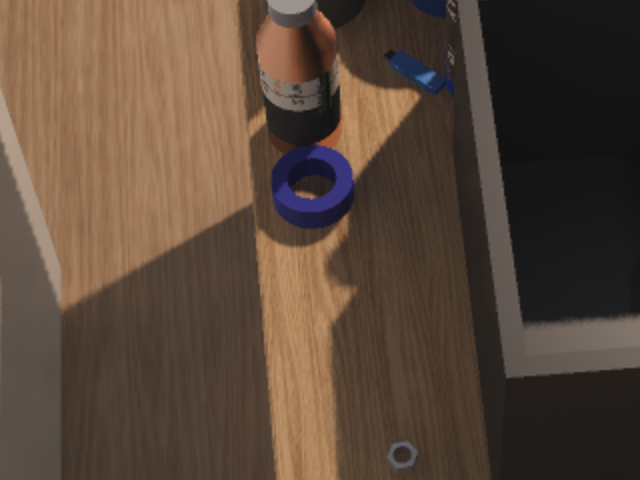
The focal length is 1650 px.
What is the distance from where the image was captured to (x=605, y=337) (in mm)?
1017

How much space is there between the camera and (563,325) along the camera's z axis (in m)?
1.02

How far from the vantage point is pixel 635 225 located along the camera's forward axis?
1.06 m

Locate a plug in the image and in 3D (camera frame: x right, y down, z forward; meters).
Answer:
(415, 71), at (0.065, -0.116, 1.135)

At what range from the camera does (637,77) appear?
102.1 cm

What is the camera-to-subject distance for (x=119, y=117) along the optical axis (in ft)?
6.95

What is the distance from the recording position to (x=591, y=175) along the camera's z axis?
3.555 ft

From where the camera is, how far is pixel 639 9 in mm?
967

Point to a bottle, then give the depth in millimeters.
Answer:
(299,69), 1030 millimeters
